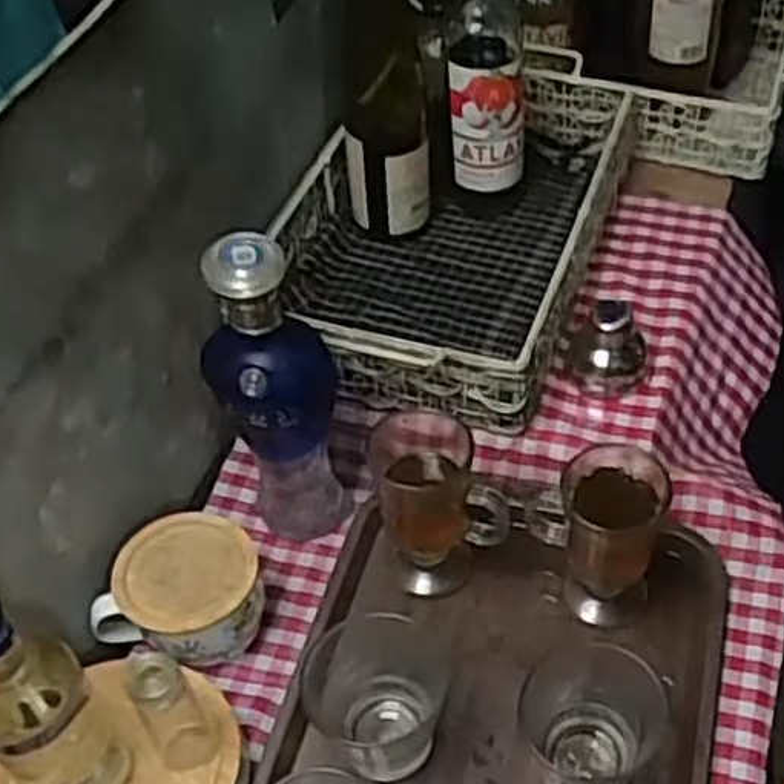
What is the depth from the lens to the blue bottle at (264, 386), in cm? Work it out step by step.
Opposite edges: (212, 242), (336, 530)
True span across the line of sight ≈ 22.5 cm
Apparent span = √((336 − 212)² + (530 − 242)²) = 314 px
Focal length ≈ 1010 px
Depth = focal length × true span ÷ apparent span = 1010 × 22.5 ÷ 314 = 72.4 cm
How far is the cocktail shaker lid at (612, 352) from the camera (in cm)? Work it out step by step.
Opposite edges: (606, 298), (606, 395)
True span across the line of sight ≈ 8.0 cm
Apparent span = 395 − 298 = 97 px
Depth = focal length × true span ÷ apparent span = 1010 × 8.0 ÷ 97 = 83.3 cm
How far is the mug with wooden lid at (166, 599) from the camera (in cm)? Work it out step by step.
Opposite edges: (92, 601), (265, 600)
True span across the line of sight ≈ 12.7 cm
Apparent span = √((265 − 92)² + (601 − 600)²) = 173 px
Depth = focal length × true span ÷ apparent span = 1010 × 12.7 ÷ 173 = 74.1 cm
